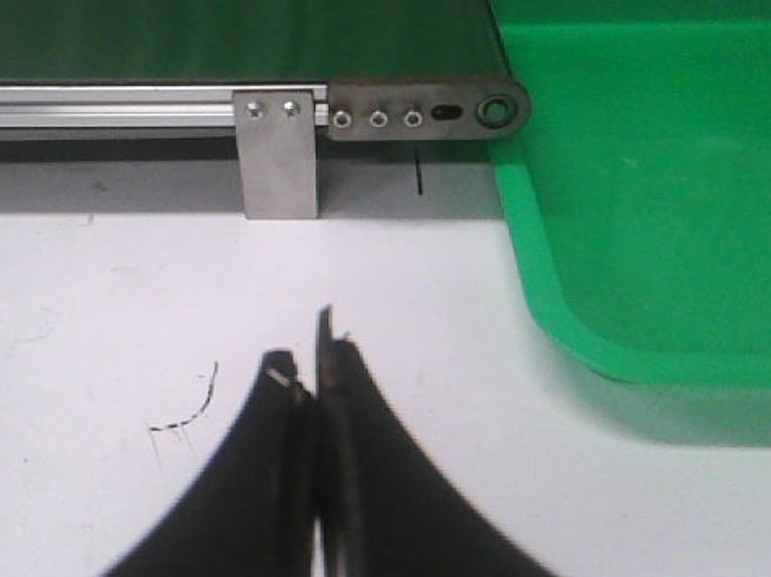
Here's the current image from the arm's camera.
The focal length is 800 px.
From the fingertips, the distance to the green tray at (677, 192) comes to 30.7 cm.
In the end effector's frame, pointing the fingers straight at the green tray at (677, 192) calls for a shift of 16.9 cm to the right and 6.0 cm down.
